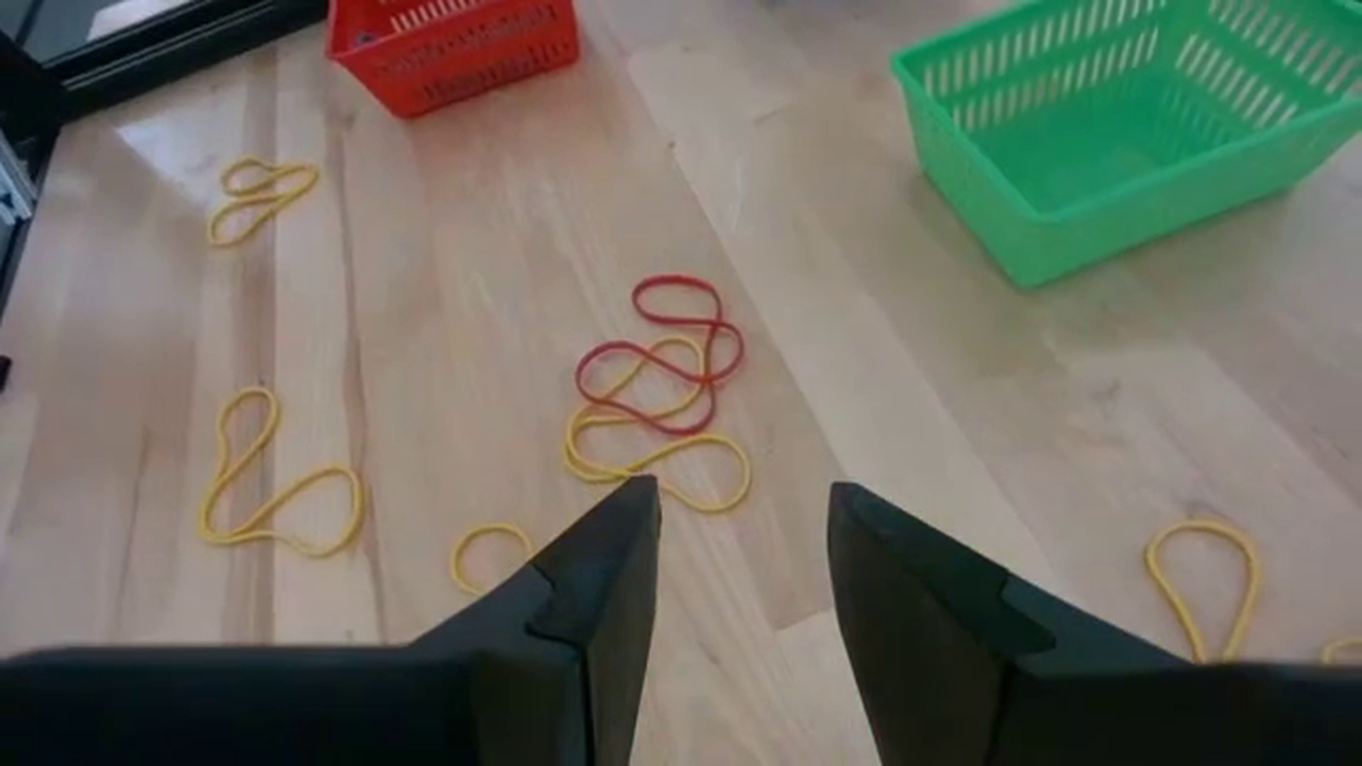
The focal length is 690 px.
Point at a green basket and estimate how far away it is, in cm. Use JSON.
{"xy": [1118, 115], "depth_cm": 32.0}
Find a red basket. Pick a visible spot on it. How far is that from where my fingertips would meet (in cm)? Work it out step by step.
Where the fingertips would meet: pixel (750, 504), depth ≈ 10.9 cm
Red basket: pixel (433, 52), depth ≈ 40.1 cm
Forward = object depth - fingertip depth = 40.1 - 10.9 = 29.2 cm
Right of the fingertips ≈ -15.7 cm
Down from the fingertips ≈ -21.4 cm
Straight-line distance = √(forward² + right² + down²) = √(29.2² + (-15.7)² + (-21.4)²) = 39.5 cm
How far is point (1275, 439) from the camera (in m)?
0.233
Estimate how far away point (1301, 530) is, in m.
0.218
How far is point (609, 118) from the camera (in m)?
0.399
